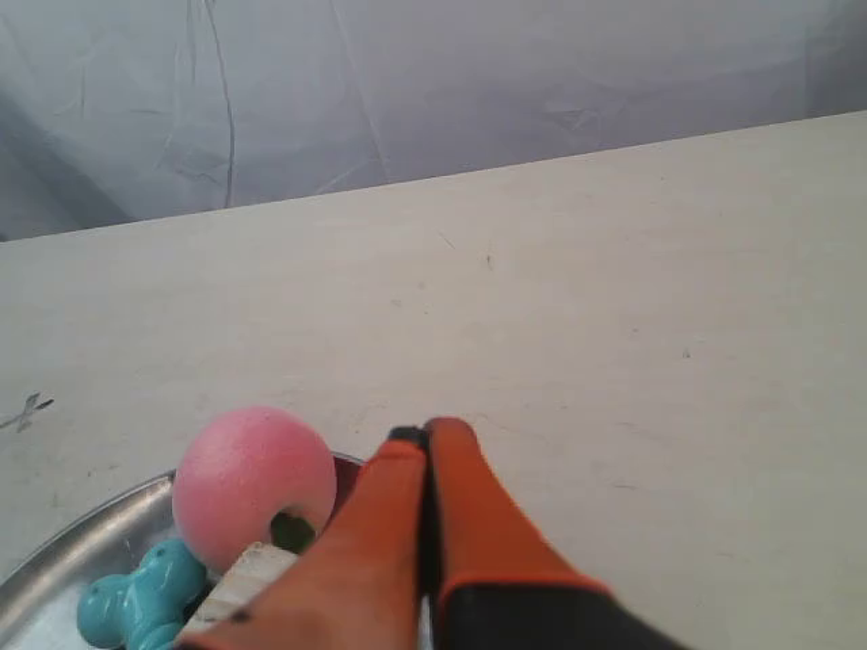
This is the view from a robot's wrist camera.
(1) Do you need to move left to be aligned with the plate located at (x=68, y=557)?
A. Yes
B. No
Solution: A. Yes
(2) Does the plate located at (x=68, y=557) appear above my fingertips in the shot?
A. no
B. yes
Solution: A. no
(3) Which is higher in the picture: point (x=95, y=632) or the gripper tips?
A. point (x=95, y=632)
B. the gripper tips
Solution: B. the gripper tips
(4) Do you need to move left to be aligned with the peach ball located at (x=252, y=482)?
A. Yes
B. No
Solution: A. Yes
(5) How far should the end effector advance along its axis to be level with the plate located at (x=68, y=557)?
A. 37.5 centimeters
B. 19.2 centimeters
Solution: B. 19.2 centimeters
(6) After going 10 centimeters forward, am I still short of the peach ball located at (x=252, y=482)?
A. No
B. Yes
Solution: B. Yes
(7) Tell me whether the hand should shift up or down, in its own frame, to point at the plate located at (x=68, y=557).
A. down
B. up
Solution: A. down
